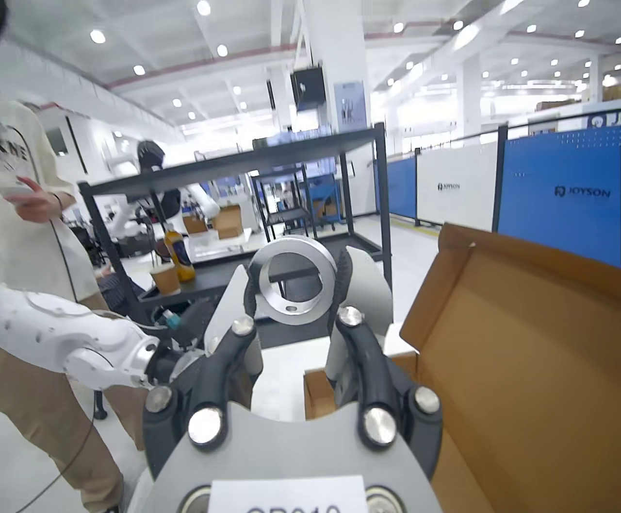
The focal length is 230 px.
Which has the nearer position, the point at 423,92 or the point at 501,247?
the point at 501,247

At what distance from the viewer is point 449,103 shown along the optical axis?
4.10 metres

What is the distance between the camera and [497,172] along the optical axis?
223.3 cm

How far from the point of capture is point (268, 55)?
3.93 metres

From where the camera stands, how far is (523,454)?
205 mm

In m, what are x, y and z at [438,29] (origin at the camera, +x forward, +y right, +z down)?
(3.572, 2.264, -3.742)

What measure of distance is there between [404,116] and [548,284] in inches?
206.74

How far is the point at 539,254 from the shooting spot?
0.22m

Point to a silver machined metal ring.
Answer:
(276, 313)

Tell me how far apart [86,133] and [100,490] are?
538.2 cm

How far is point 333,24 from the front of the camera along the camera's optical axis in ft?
8.96

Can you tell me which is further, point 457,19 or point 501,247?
point 457,19

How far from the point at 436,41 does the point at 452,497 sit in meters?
5.64

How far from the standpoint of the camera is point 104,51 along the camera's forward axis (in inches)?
121.55

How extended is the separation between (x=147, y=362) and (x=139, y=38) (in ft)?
15.58

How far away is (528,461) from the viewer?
0.651 ft

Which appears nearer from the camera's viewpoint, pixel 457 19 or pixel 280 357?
pixel 280 357

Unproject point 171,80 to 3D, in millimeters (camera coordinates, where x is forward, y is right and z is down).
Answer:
(3984, -2408, -3084)
